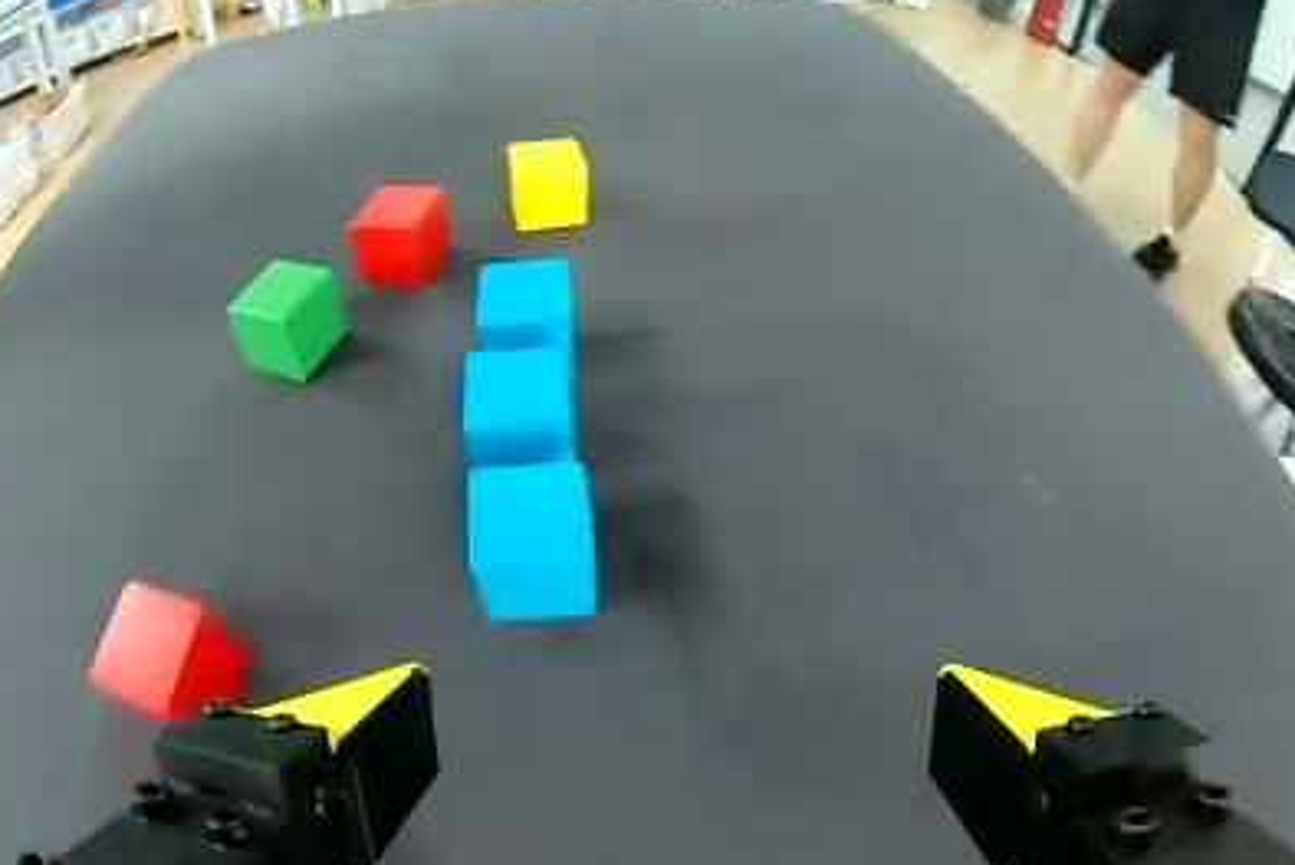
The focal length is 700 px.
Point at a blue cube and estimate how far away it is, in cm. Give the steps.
Pixel: (530, 514)
Edge pixels: (467, 548), (592, 538)
Span in the image = sqrt((592 - 467)^2 + (548 - 538)^2) = 125 px
Actual span ≈ 3.0 cm
Depth = focal length * actual span / span in the image = 700 * 3.0 / 125 = 16.8 cm
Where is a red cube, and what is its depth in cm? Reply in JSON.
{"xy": [405, 228], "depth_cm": 23.7}
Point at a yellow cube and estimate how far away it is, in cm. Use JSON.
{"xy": [550, 179], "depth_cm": 27.3}
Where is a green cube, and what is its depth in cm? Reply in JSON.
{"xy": [287, 317], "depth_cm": 20.1}
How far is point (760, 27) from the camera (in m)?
0.504
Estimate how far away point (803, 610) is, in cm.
18.7
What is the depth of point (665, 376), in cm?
23.8
